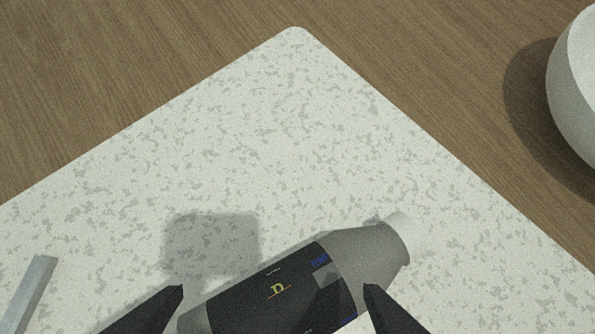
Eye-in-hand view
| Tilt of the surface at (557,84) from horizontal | 76° |
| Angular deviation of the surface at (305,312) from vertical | 75° |
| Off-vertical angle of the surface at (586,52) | 47° |
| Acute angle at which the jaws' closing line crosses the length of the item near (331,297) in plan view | 28° |
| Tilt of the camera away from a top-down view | 24° |
